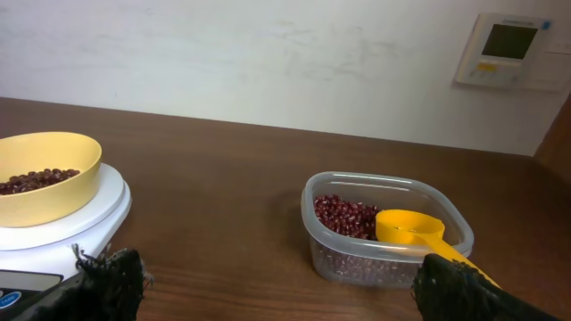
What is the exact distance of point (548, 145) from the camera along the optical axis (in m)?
0.617

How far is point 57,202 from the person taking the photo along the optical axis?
10.25 inches

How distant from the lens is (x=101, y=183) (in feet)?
1.078

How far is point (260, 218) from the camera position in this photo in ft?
1.213

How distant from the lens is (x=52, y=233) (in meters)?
0.266

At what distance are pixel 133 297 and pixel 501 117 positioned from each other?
0.739m

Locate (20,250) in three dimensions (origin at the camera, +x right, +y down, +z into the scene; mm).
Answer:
(-237, 81, 259)

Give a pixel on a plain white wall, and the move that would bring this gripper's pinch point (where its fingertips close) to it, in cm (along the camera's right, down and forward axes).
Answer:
(268, 53), offset (-2.8, -24.0, 46.0)

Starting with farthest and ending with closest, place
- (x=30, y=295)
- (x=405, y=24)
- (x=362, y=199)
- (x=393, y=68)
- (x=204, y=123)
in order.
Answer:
1. (x=204, y=123)
2. (x=393, y=68)
3. (x=405, y=24)
4. (x=362, y=199)
5. (x=30, y=295)

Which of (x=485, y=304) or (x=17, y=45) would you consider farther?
(x=17, y=45)

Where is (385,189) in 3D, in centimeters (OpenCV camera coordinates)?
(12.1, 3.5, 34.1)

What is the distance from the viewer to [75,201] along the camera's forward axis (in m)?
0.275

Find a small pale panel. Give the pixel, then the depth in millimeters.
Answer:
[507, 49], 533 millimeters

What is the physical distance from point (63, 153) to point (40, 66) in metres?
0.385

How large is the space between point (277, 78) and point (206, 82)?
14.5 centimetres

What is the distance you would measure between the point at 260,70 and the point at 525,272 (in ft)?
1.666

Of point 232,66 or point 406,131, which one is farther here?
point 406,131

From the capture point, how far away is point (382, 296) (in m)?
0.287

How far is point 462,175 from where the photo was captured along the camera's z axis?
535mm
